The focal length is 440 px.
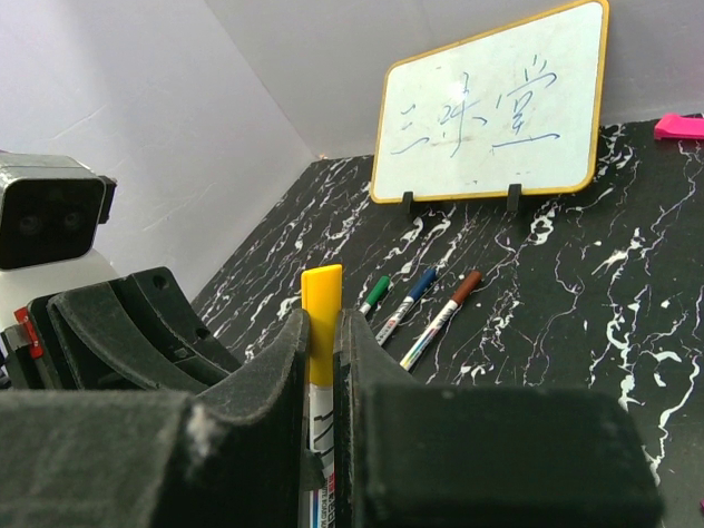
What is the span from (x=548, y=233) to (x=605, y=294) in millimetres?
102

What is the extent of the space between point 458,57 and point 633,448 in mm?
618

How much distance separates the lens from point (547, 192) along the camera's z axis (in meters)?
0.461

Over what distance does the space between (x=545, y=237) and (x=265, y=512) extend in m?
0.451

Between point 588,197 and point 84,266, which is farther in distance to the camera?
point 588,197

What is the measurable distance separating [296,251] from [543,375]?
1.480 ft

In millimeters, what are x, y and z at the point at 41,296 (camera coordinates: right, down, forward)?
(-119, 13, 166)

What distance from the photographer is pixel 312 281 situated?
142mm

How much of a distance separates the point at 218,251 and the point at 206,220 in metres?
0.064

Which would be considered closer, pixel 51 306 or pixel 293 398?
pixel 293 398

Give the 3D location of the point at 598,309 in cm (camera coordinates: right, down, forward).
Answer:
(20.9, 3.8, 36.8)

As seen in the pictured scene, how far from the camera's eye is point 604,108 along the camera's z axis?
52.6 centimetres

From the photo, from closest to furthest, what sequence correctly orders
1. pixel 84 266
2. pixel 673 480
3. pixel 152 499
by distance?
pixel 152 499
pixel 84 266
pixel 673 480

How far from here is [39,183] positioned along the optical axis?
0.547ft

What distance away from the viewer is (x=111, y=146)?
713 millimetres

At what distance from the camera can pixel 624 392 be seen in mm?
313

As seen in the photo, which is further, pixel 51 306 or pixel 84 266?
pixel 84 266

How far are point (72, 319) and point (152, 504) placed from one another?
15.9 centimetres

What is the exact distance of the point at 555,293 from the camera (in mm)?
402

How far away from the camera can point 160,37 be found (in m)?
0.747

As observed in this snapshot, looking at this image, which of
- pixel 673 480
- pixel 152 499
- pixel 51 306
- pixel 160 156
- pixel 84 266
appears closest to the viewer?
pixel 152 499

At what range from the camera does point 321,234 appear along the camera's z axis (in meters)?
0.711

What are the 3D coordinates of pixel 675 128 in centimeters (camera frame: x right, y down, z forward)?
(33.3, -13.9, 44.7)
